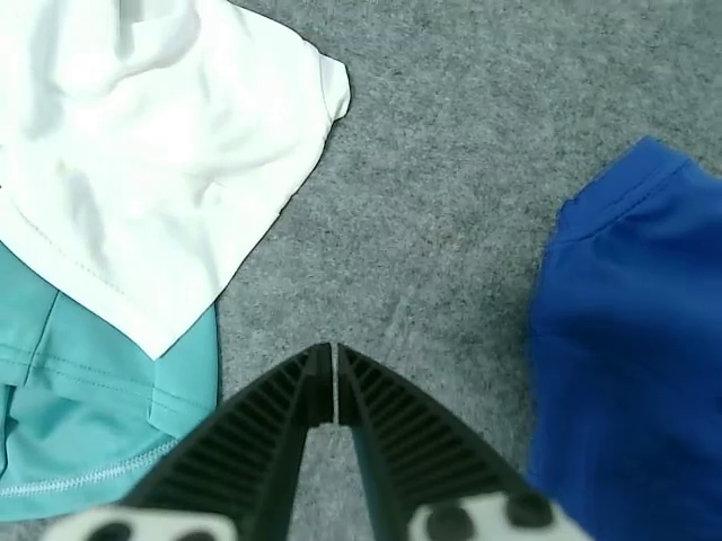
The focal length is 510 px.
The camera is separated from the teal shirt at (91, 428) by 10.4 in.
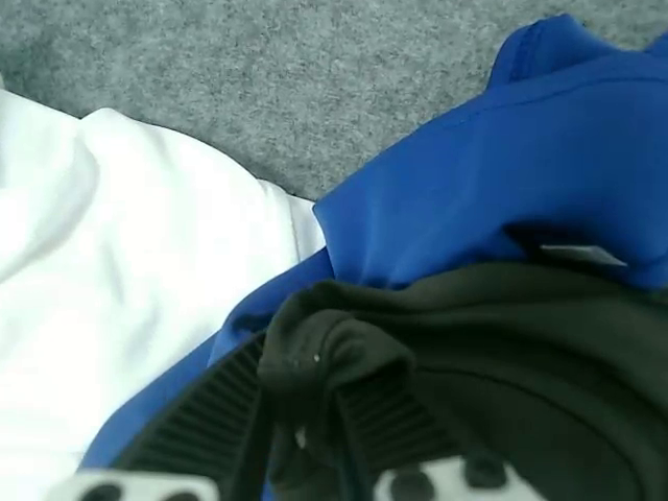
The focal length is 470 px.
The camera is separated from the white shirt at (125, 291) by 6.3 in.
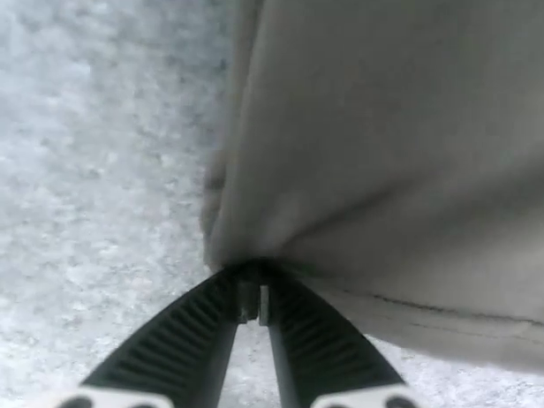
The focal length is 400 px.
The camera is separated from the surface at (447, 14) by 2.9 in.
